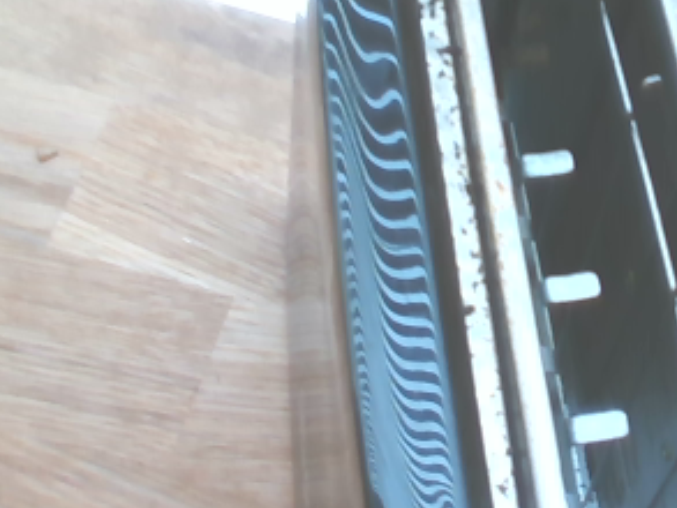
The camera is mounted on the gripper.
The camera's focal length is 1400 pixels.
Input: depth check: the surface at (209,308) beyond the surface at (613,398)? True or false?
Output: true
Input: the surface at (114,51) further from lens than the surface at (511,65)
True or false?
Output: true
Input: camera to the surface at (31,472) distance pls
Answer in millimetres. Tell me briefly.
Output: 344 millimetres from the camera.
Input: Could you tell me how far apart the surface at (192,24) and the surface at (209,308) really are? Answer in millimetres. Tell me briefly.
Output: Straight line: 94 millimetres.
Input: camera to the surface at (107,91) distance pls
Answer in millimetres. Tell me briefly.
Output: Somewhere near 401 millimetres.
